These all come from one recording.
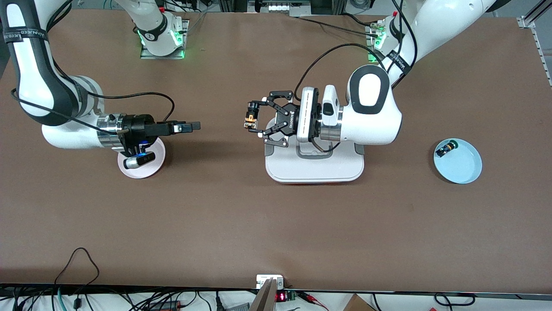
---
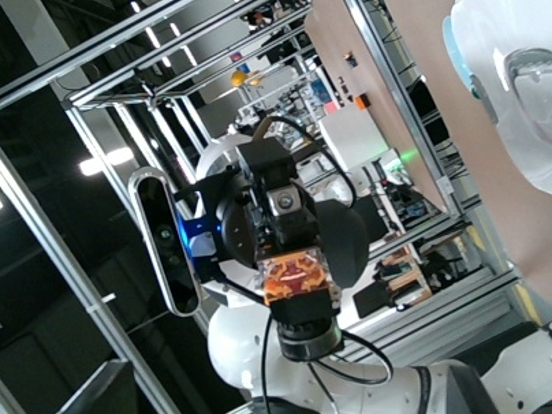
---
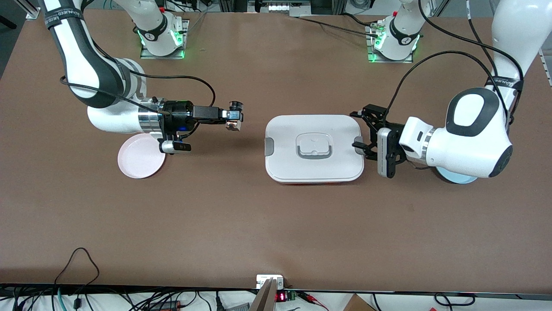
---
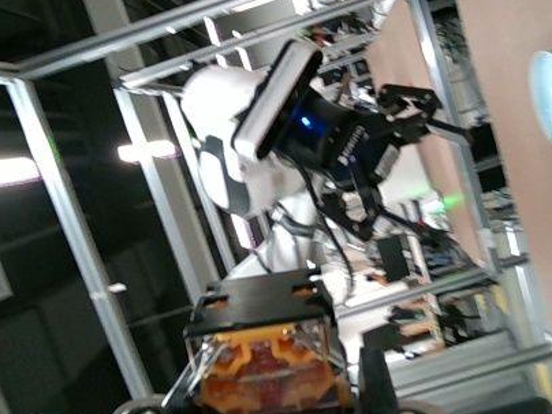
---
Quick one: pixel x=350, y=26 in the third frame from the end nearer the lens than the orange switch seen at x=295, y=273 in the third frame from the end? No
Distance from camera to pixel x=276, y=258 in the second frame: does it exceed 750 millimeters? No
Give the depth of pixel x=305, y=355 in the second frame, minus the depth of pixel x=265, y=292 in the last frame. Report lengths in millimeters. 175 millimeters
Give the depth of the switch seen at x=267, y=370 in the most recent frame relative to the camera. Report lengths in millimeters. 128 millimeters
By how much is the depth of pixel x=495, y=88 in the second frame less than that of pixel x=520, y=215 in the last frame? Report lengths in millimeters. 830 millimeters
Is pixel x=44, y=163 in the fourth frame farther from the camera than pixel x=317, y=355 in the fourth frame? Yes
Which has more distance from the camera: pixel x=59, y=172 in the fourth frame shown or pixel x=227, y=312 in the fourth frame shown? Pixel x=59, y=172 in the fourth frame shown
